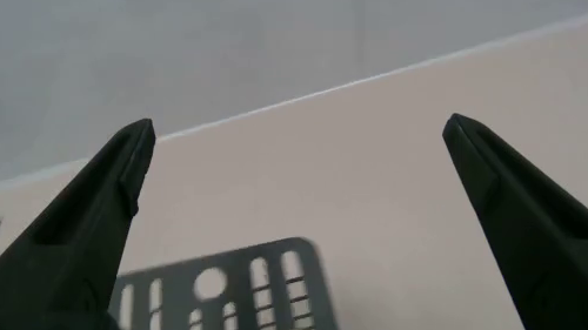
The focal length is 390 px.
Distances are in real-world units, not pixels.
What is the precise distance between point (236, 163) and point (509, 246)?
0.439 m

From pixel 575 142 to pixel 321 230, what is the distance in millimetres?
321

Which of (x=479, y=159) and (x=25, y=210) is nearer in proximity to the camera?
(x=479, y=159)

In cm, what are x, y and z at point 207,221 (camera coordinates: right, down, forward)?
(-10.3, 6.7, 45.0)

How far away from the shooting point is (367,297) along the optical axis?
0.357 m

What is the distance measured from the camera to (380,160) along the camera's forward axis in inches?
19.00

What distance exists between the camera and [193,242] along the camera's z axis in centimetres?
43.2

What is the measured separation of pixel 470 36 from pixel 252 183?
0.411 metres

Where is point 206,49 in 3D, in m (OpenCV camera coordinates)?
(-0.118, -0.154, 0.502)

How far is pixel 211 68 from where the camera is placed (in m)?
0.522

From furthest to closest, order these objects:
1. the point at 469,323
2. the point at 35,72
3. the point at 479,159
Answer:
the point at 35,72 → the point at 469,323 → the point at 479,159

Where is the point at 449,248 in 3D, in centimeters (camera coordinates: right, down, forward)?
(15.1, 8.2, 38.2)

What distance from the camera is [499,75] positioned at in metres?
0.577

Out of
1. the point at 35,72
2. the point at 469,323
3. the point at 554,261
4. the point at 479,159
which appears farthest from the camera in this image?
the point at 35,72

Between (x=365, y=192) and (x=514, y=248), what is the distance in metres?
0.356

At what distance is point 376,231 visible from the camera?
16.00 inches

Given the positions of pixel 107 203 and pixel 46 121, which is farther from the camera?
pixel 46 121

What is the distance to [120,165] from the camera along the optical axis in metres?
0.098

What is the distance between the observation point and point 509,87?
553 mm

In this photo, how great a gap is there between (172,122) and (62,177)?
0.593 feet

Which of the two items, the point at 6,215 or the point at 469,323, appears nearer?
the point at 469,323

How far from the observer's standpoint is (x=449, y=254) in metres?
0.378

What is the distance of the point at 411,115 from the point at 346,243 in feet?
0.749
